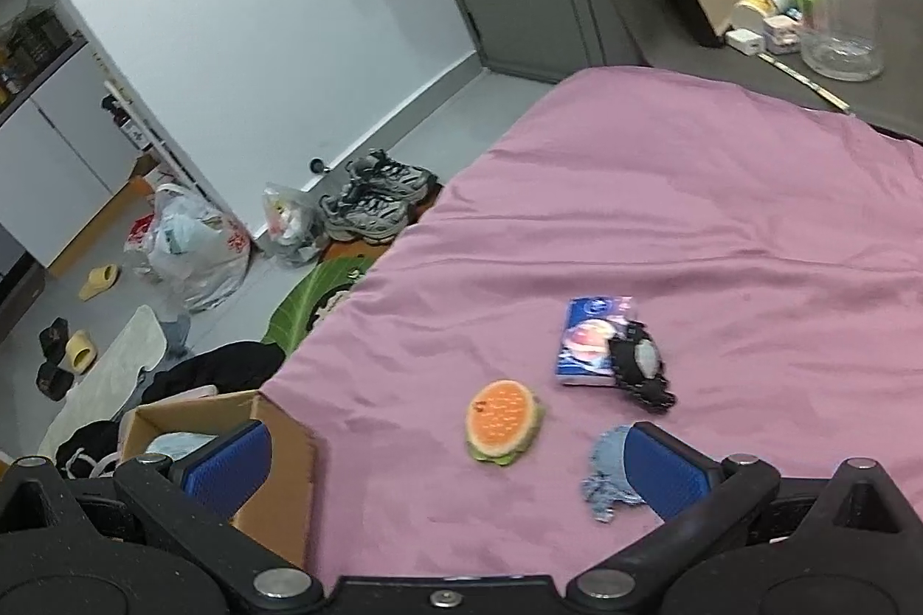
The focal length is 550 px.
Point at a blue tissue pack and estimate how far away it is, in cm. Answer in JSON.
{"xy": [589, 349], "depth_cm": 39.5}
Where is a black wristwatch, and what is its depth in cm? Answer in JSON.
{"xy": [639, 365], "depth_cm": 35.8}
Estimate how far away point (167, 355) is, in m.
1.360
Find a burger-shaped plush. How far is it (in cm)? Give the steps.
Position in the image: (502, 422)
Endpoints: (481, 461), (520, 383)
Apparent size = √((520 − 481)² + (461 − 383)²) = 87 px
True size ≈ 6.4 cm
Depth = focal length × true size / apparent size = 550 × 6.4 / 87 = 40.5 cm
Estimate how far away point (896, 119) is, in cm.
43.2
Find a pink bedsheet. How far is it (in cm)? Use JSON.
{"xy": [763, 220], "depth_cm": 40.7}
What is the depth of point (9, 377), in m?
1.759
